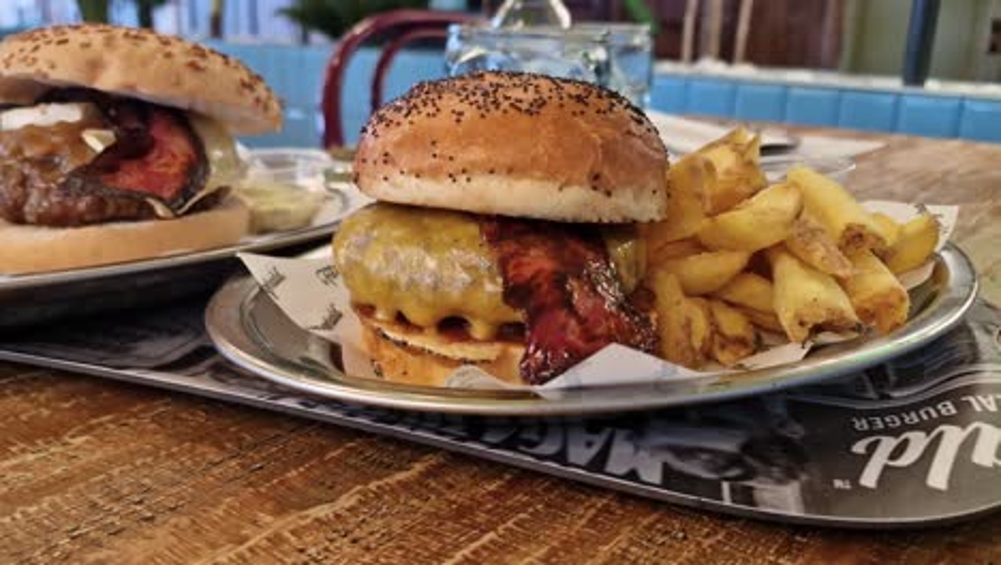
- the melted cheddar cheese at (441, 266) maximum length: 4 inches
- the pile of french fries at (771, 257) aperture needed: 4 inches
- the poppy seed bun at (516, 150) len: 4 inches
